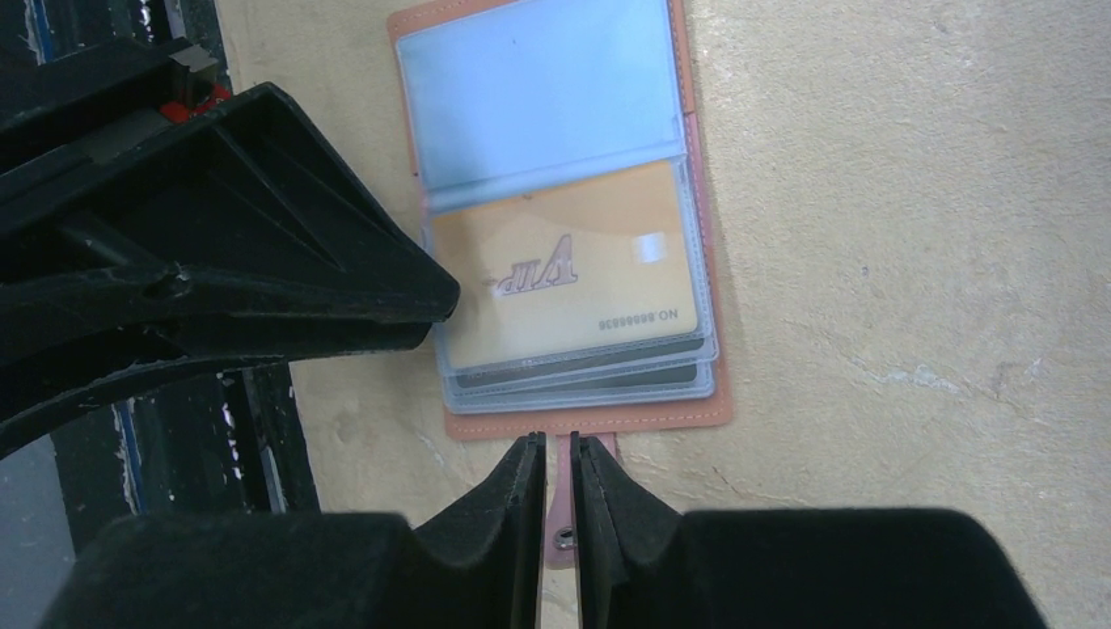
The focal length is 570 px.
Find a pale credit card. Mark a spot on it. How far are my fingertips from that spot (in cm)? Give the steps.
Where the fingertips would meet: pixel (558, 423), depth ≈ 14.8 cm
Pale credit card: pixel (565, 256), depth ≈ 18.4 cm
Ahead = object depth − fingertip depth = 18.4 − 14.8 = 3.6 cm
Right of the fingertips ≈ 0.2 cm
Down from the fingertips ≈ -4.8 cm
Distance = √(ahead² + right² + down²) = √(3.6² + 0.2² + (-4.8)²) = 6.0 cm
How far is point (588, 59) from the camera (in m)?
0.18
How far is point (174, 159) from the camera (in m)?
0.14
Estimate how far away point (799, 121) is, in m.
0.17
